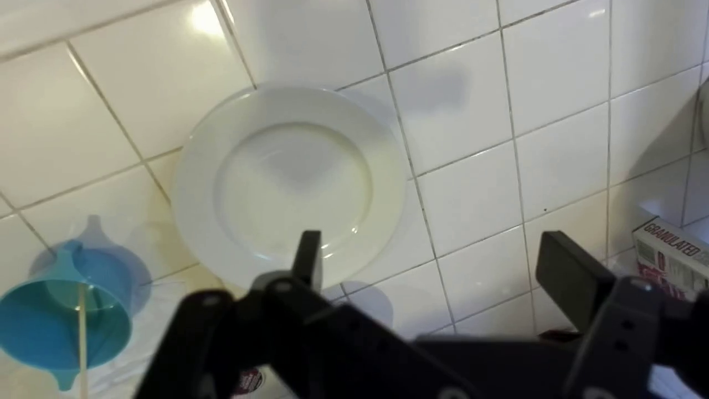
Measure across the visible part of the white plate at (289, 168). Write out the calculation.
Actual span ~ 20.8 cm
Opposite edges: (173, 187), (404, 187)
Apparent span = 404 - 173 = 231 px
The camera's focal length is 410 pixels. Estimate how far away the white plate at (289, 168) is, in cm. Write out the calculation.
Distance = focal length * actual span / apparent span = 410 * 20.8 / 231 = 36.9 cm
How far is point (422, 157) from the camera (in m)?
0.403
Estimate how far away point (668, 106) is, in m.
0.444
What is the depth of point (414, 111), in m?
0.380
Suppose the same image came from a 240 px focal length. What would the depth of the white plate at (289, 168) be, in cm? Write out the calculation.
Distance = focal length * actual span / apparent span = 240 * 20.8 / 231 = 21.6 cm
